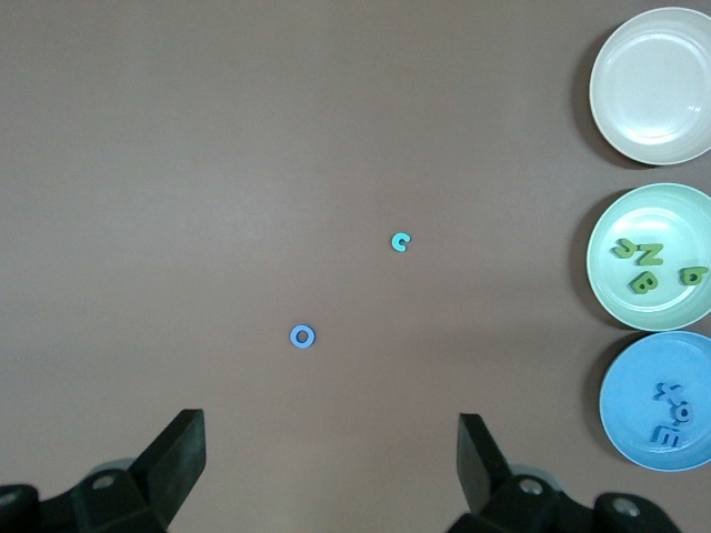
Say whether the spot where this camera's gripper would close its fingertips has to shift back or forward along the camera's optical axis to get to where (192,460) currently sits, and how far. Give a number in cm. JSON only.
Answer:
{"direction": "back", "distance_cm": 2.3}

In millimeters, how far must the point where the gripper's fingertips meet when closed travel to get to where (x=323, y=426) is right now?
483

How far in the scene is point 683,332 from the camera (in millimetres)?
579

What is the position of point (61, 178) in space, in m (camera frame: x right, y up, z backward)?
(-0.416, 0.131, -0.597)

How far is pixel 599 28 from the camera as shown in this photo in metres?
0.574

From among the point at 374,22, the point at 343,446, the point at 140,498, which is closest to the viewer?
the point at 140,498

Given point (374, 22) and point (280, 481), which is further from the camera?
point (280, 481)

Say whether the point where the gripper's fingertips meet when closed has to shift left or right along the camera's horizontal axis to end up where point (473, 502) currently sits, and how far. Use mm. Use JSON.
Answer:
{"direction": "right", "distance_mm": 45}

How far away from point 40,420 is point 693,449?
93.4 cm

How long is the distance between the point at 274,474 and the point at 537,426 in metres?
0.385

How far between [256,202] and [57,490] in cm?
51.6

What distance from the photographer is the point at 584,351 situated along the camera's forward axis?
0.605 m

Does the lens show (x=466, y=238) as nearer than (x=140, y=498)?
No

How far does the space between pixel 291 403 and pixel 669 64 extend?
694 mm

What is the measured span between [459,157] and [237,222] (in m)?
0.319

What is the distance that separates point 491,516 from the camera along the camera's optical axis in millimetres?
92

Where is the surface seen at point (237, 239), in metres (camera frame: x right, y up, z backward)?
(-0.170, 0.045, -0.600)

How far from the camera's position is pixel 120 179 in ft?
1.956

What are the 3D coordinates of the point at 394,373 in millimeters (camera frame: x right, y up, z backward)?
(51, -145, -611)

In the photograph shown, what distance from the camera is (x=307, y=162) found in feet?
1.941

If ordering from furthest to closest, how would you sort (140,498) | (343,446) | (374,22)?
(343,446), (374,22), (140,498)

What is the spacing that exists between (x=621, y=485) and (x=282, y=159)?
67.2 centimetres

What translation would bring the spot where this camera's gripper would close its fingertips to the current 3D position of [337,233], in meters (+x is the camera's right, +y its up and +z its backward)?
(-0.020, 0.114, -0.434)

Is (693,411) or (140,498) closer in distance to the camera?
(140,498)

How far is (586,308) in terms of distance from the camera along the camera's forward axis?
0.601 metres

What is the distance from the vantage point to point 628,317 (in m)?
0.586

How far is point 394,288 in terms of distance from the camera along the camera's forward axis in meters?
0.602
